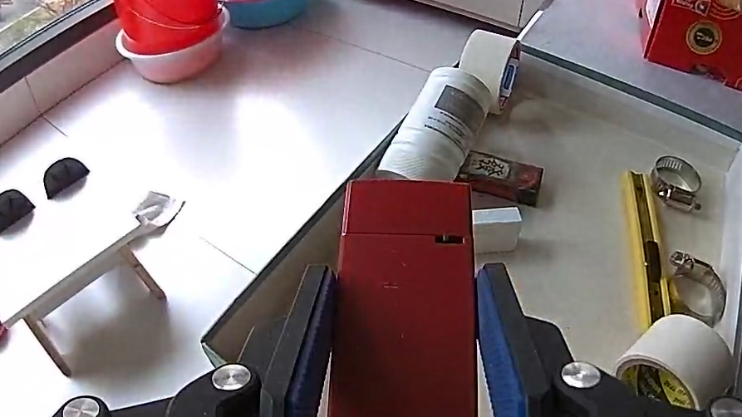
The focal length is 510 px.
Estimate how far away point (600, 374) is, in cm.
7.7
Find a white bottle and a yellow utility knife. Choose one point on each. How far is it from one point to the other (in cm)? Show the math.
White bottle: at (446, 125), depth ≈ 25.7 cm
Yellow utility knife: at (646, 242), depth ≈ 25.4 cm
Difference across the image ≈ 12.7 cm
Depth difference = 25.7 - 25.4 = 0.3 cm
Straight-line distance = sqrt(difference across the image^2 + depth difference^2) = sqrt(12.7^2 + 0.3^2) = 12.7 cm
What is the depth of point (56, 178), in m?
0.695
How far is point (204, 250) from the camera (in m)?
0.889
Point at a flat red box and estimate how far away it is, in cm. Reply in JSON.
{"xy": [405, 316], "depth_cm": 11.3}
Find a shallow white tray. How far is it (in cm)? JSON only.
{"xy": [741, 217], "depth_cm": 25.1}
